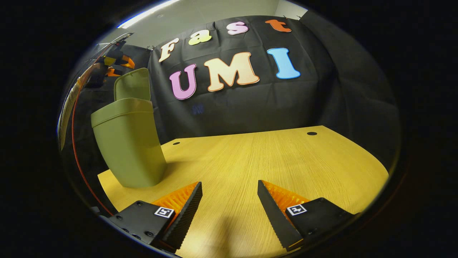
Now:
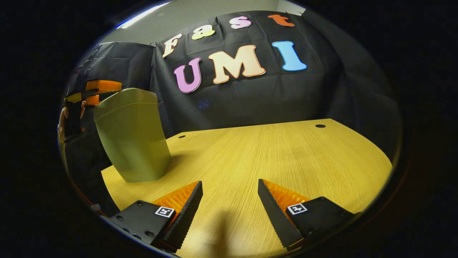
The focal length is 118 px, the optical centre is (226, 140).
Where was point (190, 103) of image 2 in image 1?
[185, 110]
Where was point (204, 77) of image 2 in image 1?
[199, 85]
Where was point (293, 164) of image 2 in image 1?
[283, 172]
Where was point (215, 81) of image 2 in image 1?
[210, 88]
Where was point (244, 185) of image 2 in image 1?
[237, 191]
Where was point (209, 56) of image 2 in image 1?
[205, 63]
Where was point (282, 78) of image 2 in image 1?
[275, 86]
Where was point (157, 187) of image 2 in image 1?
[155, 192]
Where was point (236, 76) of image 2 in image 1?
[230, 84]
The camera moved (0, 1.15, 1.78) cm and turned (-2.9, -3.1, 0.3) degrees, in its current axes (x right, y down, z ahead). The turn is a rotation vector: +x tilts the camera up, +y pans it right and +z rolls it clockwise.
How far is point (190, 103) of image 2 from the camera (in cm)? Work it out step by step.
In image 1: (185, 110)
Lens distortion: too large to triangulate
Estimated depth ≈ 81.3 cm
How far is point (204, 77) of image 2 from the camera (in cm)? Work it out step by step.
In image 1: (199, 85)
Lens distortion: too large to triangulate
Estimated depth ≈ 69.5 cm
